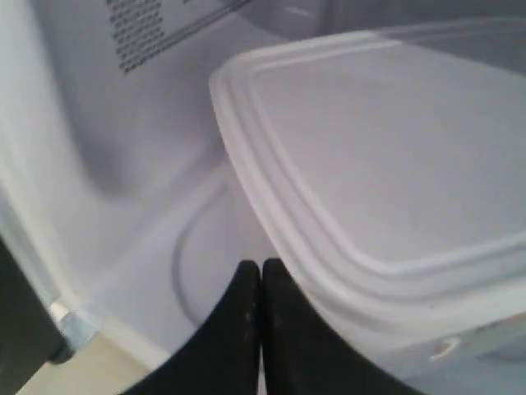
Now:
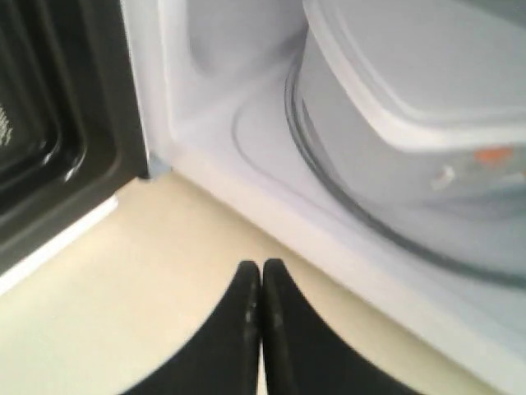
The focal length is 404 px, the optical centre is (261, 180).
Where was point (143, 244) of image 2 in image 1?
out of view
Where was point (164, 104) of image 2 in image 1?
[57, 265]
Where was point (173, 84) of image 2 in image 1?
[62, 238]
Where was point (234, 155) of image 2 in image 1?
[174, 313]
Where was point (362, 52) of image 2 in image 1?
[323, 157]
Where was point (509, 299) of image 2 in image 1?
out of view
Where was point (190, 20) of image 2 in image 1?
[73, 145]
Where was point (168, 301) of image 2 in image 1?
out of view
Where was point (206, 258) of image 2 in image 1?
out of view
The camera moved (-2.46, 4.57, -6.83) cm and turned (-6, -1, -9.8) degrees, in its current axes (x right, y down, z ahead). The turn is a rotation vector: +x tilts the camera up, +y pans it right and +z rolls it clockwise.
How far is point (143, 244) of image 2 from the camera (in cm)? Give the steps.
Match in image 1: out of view, so can't triangulate
Depth: about 24.9 cm
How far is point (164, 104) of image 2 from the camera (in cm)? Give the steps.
Match in image 1: (57, 265)
Lens distortion: small
Without the rotation = (57, 265) rotated by (6, 1, 9.8) degrees = (60, 187)
Disparity in x = 60 - 164 = -104 px
Pixels from centre = 60 - 261 = -201 px
Depth = (focal length * move right - pixels from centre * move ahead) / disparity = (404 * (-2.46) - (-201) * (-6.83)) / (-104) = (-993.84 - 1372.83) / (-104) = -2366.67 / (-104) = 22.8 cm
